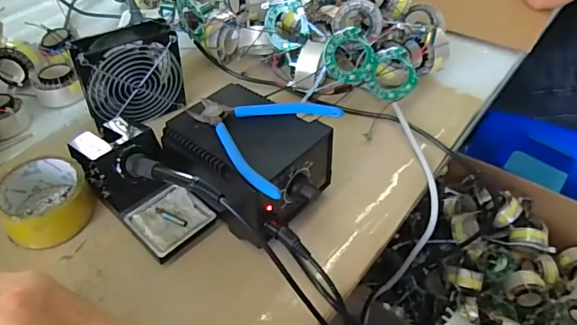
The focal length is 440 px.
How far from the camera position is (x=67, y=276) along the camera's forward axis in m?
0.404

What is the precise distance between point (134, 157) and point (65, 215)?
8.4 centimetres

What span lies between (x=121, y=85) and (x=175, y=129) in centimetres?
12.4

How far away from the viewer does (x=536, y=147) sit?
146.6 centimetres

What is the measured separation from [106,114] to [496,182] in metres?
0.827

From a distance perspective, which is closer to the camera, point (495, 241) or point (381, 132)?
point (381, 132)

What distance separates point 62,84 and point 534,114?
0.971 m

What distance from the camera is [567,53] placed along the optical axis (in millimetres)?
959

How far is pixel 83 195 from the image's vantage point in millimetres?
426

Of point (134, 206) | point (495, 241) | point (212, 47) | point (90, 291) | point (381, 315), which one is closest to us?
point (90, 291)

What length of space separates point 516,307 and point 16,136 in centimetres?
86.8

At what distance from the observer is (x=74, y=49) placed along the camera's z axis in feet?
1.563

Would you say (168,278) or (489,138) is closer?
(168,278)

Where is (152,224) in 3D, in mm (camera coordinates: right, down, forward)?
(-135, 61, 430)

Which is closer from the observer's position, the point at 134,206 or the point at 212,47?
the point at 134,206

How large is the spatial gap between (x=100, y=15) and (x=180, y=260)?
54.7cm

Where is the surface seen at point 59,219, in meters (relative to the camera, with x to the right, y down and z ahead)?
(-0.219, 0.054, 0.407)

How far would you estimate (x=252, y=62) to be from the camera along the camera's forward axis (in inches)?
25.33

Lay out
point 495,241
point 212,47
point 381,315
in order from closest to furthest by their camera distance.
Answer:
point 212,47, point 381,315, point 495,241

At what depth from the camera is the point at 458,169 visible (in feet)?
3.344

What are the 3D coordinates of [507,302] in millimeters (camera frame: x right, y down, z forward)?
(385, 245, 827)

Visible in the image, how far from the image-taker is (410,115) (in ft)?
2.096

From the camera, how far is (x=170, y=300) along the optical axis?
391 millimetres
